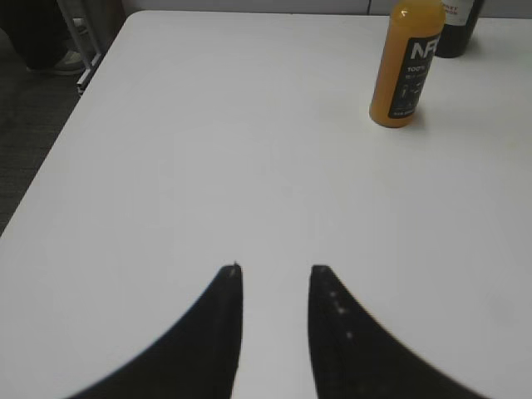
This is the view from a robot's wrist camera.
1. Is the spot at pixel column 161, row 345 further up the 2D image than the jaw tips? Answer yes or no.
No.
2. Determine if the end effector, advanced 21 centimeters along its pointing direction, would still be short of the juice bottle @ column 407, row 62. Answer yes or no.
Yes
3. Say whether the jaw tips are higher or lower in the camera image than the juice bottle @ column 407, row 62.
Lower.
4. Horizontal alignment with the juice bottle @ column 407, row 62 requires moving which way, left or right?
Right.
